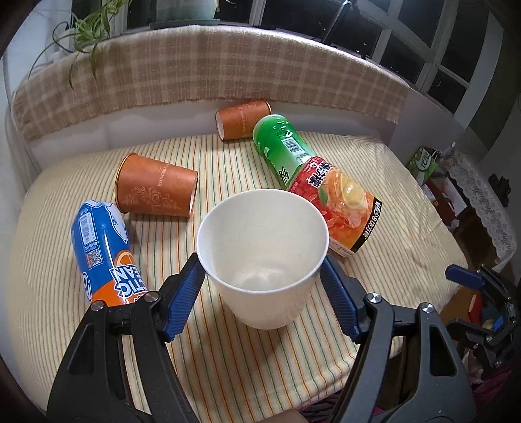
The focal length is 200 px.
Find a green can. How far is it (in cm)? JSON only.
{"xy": [283, 149], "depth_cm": 25.6}
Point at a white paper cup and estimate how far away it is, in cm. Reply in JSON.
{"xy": [261, 246], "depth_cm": 15.2}
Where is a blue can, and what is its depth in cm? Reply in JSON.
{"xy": [111, 276], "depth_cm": 11.4}
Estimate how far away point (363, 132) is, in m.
0.469
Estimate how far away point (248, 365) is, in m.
0.139
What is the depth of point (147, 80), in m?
0.231
